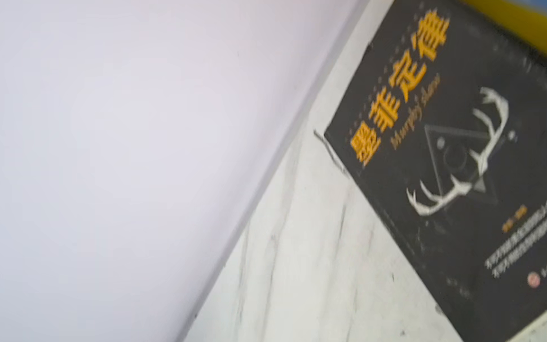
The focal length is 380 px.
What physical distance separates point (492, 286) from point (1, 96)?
1.250 feet

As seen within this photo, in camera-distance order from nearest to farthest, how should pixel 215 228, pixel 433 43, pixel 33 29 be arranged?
pixel 433 43 < pixel 33 29 < pixel 215 228

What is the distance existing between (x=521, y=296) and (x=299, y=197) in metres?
0.223

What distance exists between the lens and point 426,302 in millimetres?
269

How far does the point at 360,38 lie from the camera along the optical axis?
35.2cm

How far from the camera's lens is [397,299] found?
0.287 m

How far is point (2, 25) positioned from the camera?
28.9 centimetres

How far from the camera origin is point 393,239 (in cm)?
28.1

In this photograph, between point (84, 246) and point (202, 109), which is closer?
point (202, 109)

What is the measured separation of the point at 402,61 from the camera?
28.2 centimetres

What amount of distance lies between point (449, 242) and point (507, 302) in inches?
1.79

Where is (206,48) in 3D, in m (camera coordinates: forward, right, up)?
(0.361, -0.062, 0.108)

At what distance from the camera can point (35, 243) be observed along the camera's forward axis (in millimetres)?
412

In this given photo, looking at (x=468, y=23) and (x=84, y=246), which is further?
(x=84, y=246)

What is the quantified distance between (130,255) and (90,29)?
0.868ft

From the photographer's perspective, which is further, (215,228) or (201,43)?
(215,228)

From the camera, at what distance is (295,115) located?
0.445 meters

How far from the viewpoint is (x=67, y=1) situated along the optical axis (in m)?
0.296

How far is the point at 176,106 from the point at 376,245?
22.8 centimetres

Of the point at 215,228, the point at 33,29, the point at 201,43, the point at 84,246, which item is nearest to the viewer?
the point at 33,29

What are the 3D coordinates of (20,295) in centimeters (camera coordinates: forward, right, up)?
(44.5, -28.7, -13.2)

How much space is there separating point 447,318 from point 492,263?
0.047m

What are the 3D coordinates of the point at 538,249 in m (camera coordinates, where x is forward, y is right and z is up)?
(0.199, 0.143, -0.039)
